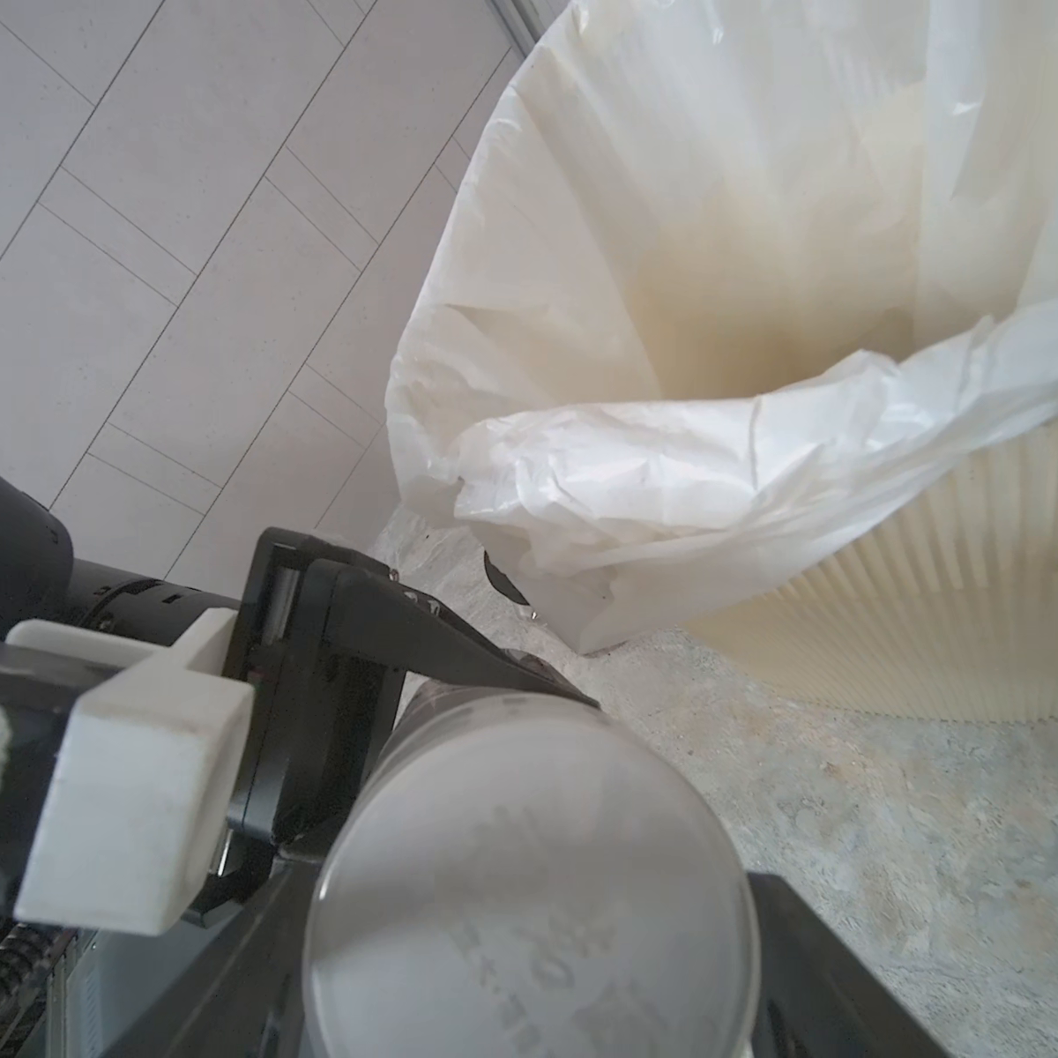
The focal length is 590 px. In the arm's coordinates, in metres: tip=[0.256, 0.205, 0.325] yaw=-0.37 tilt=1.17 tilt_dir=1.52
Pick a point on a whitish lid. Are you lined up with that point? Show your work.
Whitish lid: at (526, 879)
Where the gripper would land if it went straight down: (525, 900)
Error right in the image ~ 0.010 m
Error up in the image ~ 0.001 m
Image right, in the arm's axes = (cos(yaw), sin(yaw)) = (cos(-0.37), sin(-0.37)) = (0.932, -0.362)
Image up, in the arm's axes = (-sin(yaw), cos(yaw)) = (0.362, 0.932)
Move = error right * image right + error up * image up = 0.010 * (0.932, -0.362) + 0.001 * (0.362, 0.932) = (0.010, -0.003) m
Goal = tip + move = (0.256, 0.205) + (0.010, -0.003) = (0.266, 0.202) m
Distance to move = sqrt(0.010**2 + (-0.003)**2) = 0.010 m
Lined up (within 0.02 m)? 0.010 < 0.02, so yes
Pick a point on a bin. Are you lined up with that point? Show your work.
Bin: at (984, 607)
Where the gripper would land if it went straight down: (525, 900)
Error right in the image ~ 0.083 m
Error up in the image ~ 0.082 m
Image right, in the arm's axes = (cos(yaw), sin(yaw)) = (cos(-0.37), sin(-0.37)) = (0.932, -0.362)
Image up, in the arm's axes = (-sin(yaw), cos(yaw)) = (0.362, 0.932)
Move = error right * image right + error up * image up = 0.083 * (0.932, -0.362) + 0.082 * (0.362, 0.932) = (0.107, 0.046) m
Goal = tip + move = (0.256, 0.205) + (0.107, 0.046) = (0.363, 0.251) m
Distance to move = sqrt(0.107**2 + 0.046**2) = 0.116 m
Lined up (within 0.02 m)? 0.116 >= 0.02, so no
